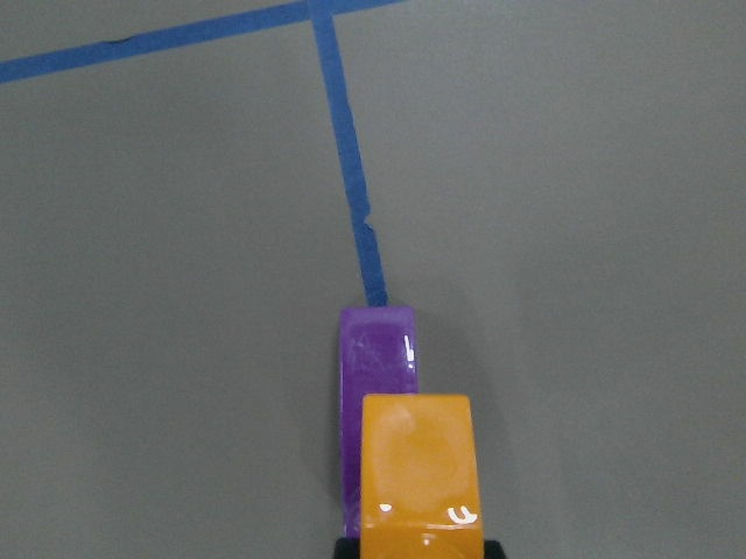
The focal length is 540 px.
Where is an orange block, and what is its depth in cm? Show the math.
Position in the image: (421, 512)
Opposite edges: (361, 476), (477, 476)
Size in pixels = 477 − 361 = 116 px
Actual size ≈ 3.2 cm
Depth = focal length × actual size / size in pixels = 540 × 3.2 / 116 = 14.9 cm
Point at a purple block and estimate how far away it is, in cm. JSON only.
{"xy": [377, 334], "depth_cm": 21.8}
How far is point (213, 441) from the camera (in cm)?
24.4
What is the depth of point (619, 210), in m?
0.247
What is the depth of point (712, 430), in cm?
24.1
